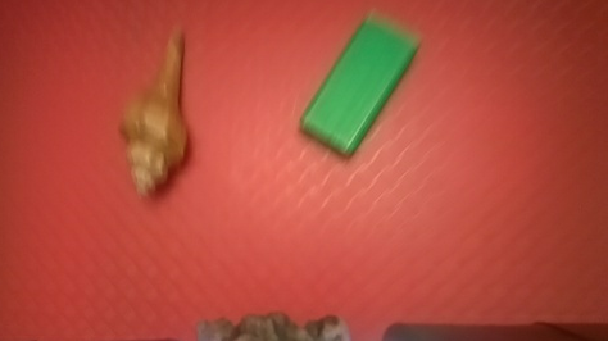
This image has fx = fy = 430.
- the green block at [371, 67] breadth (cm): 3
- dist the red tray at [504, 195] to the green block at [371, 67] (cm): 9
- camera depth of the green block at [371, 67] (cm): 20
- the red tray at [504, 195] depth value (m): 0.20
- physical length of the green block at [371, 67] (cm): 6
